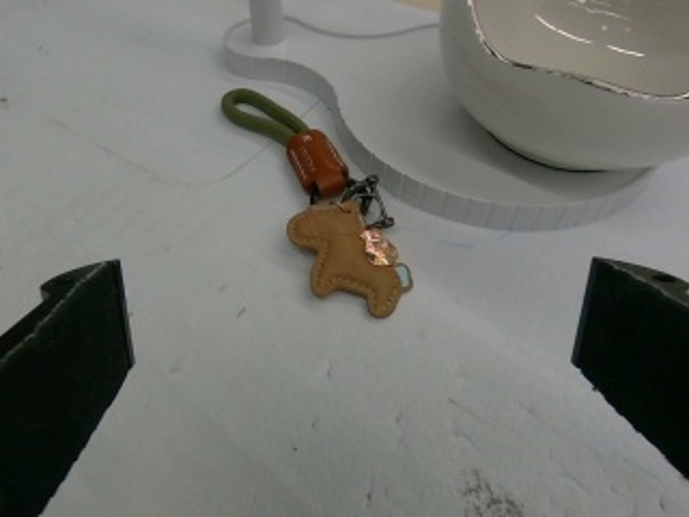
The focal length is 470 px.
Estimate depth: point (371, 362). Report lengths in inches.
6.8
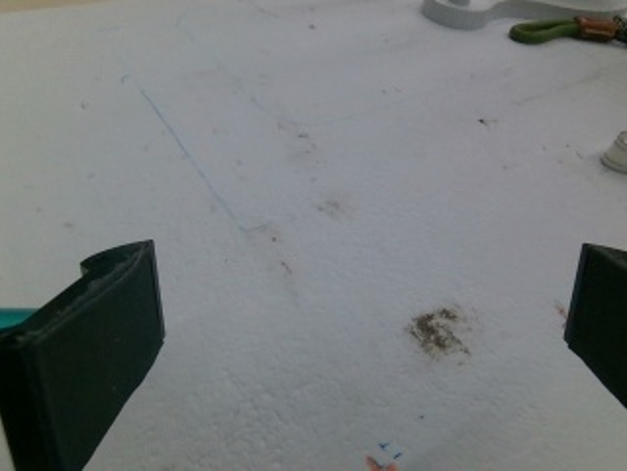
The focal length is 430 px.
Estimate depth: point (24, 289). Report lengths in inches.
6.2
